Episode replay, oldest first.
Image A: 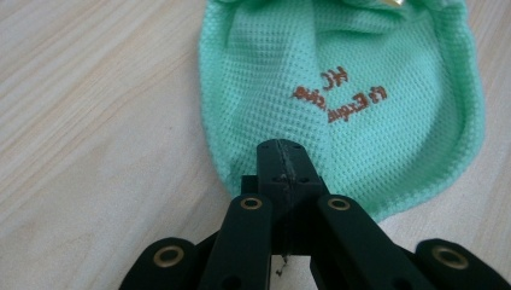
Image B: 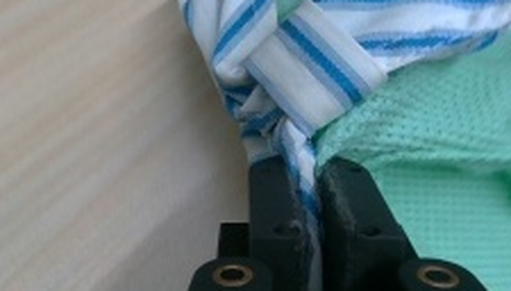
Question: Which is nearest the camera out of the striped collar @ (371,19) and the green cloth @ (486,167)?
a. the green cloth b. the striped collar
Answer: b

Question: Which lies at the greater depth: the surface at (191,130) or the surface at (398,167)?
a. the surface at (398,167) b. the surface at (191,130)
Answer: b

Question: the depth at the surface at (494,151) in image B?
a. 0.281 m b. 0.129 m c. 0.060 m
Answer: b

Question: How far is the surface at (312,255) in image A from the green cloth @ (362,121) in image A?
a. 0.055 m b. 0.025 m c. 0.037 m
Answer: a

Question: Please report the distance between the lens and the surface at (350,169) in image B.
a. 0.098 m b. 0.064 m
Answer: a

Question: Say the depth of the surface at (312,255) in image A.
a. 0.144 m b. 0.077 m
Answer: b

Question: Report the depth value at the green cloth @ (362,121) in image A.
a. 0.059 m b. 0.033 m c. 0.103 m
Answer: c

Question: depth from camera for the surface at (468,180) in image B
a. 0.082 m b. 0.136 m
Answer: b

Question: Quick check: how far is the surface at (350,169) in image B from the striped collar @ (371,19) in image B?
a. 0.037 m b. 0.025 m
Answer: a

